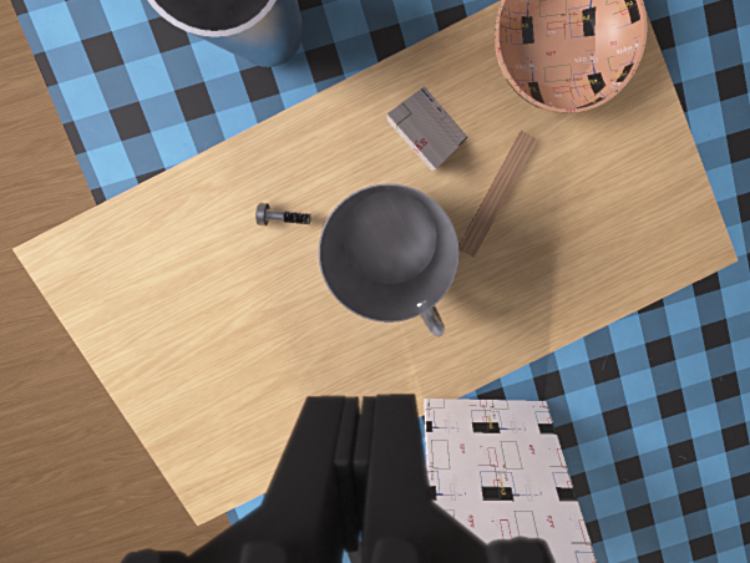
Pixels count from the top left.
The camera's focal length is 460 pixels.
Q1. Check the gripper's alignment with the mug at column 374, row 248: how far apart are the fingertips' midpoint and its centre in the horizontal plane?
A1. 0.9 cm

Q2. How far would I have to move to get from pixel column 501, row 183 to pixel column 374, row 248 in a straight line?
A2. 12.1 cm

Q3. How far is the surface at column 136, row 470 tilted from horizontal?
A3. 0 degrees

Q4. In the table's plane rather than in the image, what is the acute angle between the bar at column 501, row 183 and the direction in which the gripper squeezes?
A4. 61 degrees

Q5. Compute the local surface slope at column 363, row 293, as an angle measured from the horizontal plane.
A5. 88 degrees

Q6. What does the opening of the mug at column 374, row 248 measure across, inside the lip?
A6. 8.6 cm

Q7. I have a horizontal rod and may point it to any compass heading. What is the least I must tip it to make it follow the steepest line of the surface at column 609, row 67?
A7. 43 degrees

